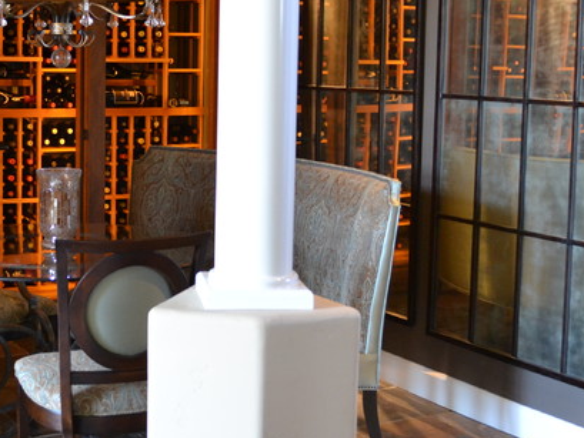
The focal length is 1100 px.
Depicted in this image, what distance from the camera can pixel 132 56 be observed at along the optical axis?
21.6 feet

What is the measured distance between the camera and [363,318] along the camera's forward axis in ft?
13.1

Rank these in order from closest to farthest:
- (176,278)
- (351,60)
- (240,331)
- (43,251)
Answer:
(240,331)
(176,278)
(43,251)
(351,60)

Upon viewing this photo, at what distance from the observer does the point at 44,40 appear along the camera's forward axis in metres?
3.81

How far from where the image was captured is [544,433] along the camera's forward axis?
434cm

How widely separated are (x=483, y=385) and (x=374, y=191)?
1.10 metres

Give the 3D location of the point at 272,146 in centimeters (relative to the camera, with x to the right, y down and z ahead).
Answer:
(-4, -15, 229)

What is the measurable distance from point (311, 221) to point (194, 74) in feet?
8.59

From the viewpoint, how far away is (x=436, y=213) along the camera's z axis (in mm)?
4767

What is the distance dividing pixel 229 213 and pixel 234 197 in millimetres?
39

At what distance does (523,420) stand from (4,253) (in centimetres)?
209

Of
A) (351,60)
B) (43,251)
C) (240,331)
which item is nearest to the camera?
(240,331)

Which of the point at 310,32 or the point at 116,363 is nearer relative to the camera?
the point at 116,363

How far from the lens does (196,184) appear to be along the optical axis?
512 centimetres

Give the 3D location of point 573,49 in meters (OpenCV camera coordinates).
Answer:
(1.00, -0.61, 4.08)

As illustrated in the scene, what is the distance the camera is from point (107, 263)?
318cm

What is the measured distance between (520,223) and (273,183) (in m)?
2.24

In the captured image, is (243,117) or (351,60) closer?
(243,117)

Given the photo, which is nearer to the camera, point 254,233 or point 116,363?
point 254,233

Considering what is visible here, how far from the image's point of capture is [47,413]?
3.40 meters

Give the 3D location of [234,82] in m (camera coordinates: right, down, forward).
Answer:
(-0.12, -0.28, 2.27)

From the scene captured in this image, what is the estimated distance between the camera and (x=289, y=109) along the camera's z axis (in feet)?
7.58

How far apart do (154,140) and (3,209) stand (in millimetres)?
1012
